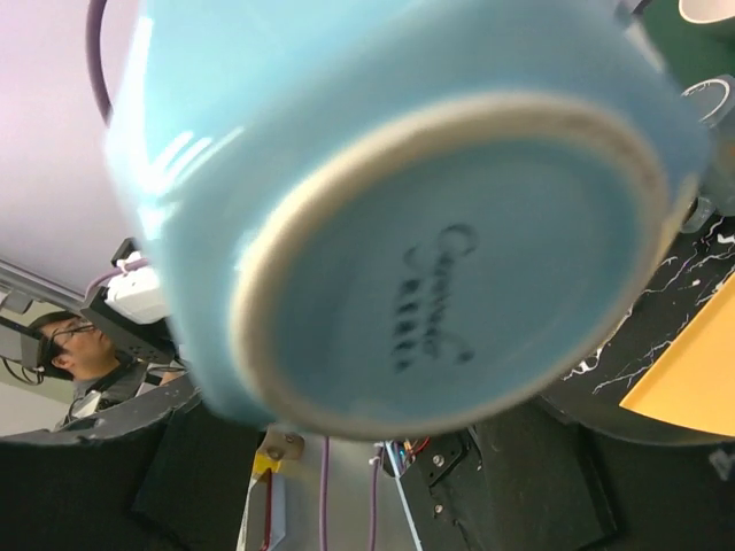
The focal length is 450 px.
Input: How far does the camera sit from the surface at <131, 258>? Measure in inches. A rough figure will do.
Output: 18 inches
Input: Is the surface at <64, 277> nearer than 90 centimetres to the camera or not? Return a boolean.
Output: True
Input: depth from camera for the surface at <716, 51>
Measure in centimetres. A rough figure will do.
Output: 52 centimetres
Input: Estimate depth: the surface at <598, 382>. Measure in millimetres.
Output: 443 millimetres
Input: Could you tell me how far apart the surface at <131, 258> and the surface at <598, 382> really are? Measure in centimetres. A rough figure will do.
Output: 48 centimetres
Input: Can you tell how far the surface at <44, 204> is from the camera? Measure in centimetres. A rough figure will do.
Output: 68 centimetres
